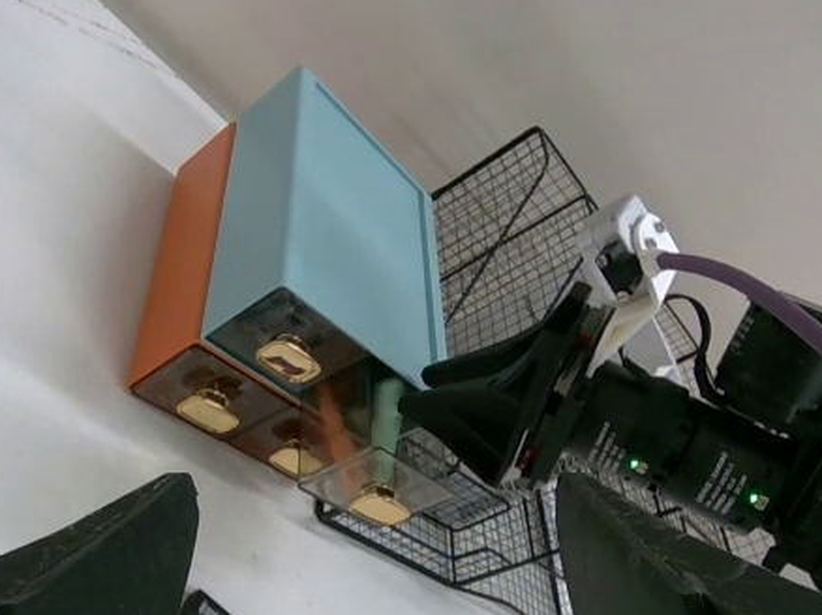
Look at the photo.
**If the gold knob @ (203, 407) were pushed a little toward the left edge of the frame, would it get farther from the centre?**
Yes.

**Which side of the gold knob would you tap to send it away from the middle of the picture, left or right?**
Right.

